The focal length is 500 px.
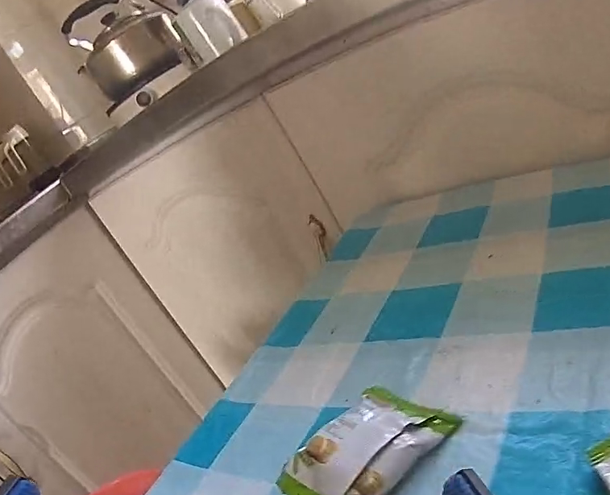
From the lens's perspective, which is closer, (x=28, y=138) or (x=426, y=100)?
(x=426, y=100)

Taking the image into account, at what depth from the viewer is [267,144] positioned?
556 mm

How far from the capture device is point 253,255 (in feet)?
2.208

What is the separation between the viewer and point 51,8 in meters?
1.045

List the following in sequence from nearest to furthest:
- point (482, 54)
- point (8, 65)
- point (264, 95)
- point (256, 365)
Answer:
point (256, 365) < point (482, 54) < point (264, 95) < point (8, 65)

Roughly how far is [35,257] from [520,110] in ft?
2.263

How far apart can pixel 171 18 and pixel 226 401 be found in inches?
32.38

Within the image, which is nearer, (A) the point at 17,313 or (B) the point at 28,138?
(A) the point at 17,313

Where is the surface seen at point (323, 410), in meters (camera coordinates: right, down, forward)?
(0.012, 0.093, 0.275)

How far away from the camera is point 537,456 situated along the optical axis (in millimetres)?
178

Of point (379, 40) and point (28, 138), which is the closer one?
point (379, 40)

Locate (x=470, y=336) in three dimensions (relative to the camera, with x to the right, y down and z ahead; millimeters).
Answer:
(96, 48, 270)

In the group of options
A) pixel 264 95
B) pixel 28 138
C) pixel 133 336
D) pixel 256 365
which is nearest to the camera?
pixel 256 365

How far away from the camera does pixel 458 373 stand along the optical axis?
24.9cm

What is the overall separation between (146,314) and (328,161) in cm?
47.9

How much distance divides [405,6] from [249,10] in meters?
0.360

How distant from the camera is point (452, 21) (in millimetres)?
385

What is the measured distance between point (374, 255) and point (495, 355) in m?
0.189

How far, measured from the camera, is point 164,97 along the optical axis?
54.8 cm

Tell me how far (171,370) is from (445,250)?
2.075 ft

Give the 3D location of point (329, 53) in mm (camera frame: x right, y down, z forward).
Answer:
(27, -188, 455)

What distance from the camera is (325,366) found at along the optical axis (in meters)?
0.313

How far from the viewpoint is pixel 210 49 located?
61.8 centimetres
